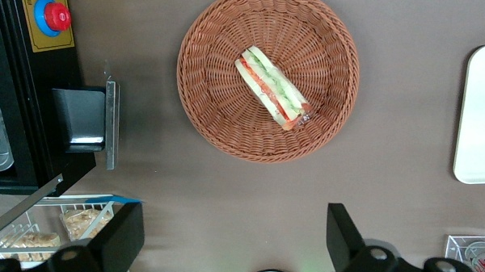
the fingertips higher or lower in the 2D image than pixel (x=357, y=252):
higher
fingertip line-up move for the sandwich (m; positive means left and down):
[-0.031, -0.032]
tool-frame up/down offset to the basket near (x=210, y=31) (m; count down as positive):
-0.116
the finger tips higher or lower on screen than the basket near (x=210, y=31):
lower
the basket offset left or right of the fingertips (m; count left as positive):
0.067
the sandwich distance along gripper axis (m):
0.316
